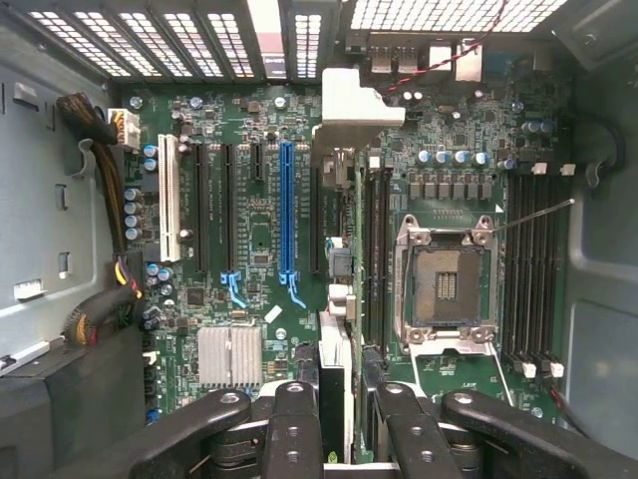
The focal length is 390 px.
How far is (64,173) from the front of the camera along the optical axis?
220mm

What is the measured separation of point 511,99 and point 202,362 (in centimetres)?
29.0

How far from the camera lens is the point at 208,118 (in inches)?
10.77

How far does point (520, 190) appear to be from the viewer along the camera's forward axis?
284 millimetres

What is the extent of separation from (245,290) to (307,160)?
0.103 meters

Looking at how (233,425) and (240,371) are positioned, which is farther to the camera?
(240,371)

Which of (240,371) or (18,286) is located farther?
(240,371)

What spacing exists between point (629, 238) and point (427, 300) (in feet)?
0.427

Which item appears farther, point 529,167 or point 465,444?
point 529,167

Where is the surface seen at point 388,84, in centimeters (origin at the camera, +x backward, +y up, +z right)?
(-27.2, 11.1, 4.9)

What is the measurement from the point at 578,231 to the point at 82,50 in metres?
0.343

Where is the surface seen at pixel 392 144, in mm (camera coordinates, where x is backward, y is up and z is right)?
(-279, 71, 53)

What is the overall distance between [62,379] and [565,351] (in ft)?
1.059

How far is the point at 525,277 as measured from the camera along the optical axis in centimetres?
28.6

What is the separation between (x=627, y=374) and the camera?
239 millimetres

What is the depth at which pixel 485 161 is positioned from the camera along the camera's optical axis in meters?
0.281

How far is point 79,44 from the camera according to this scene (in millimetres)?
208

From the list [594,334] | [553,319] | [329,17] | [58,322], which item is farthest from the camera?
[553,319]

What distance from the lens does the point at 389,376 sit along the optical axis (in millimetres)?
289

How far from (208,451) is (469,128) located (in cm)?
26.6

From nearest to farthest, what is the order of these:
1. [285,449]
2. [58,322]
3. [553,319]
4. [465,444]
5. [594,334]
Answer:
1. [285,449]
2. [465,444]
3. [58,322]
4. [594,334]
5. [553,319]

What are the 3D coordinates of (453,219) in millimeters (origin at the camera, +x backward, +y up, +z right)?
(-284, 18, 98)

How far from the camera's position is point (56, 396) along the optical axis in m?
0.173
